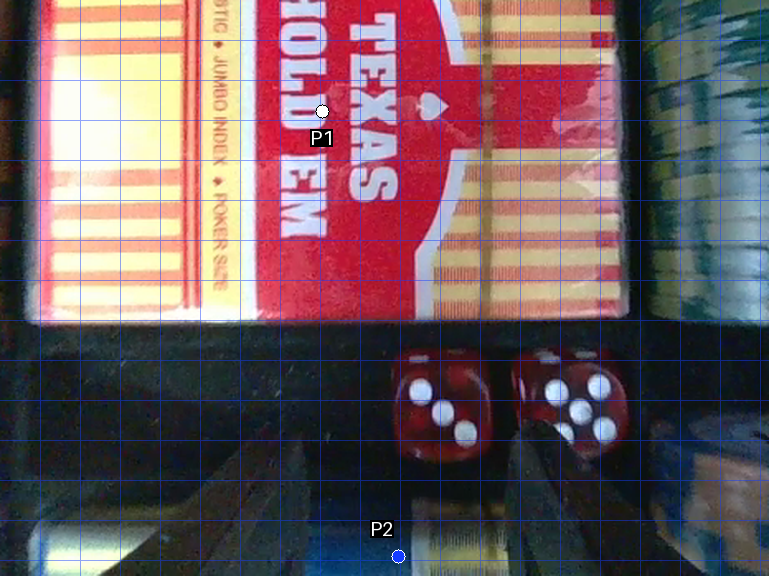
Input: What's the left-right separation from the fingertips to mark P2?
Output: Seen from the wrist camera, mark P2 is offset from the fingertips by 0.1 centimeters left.
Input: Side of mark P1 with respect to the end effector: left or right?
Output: To line up with mark P1, the gripper must shift left.
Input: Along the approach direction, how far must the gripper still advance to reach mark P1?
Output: The forward offset of mark P1 from the gripper's fingertips along the approach axis is 2.5 centimeters.
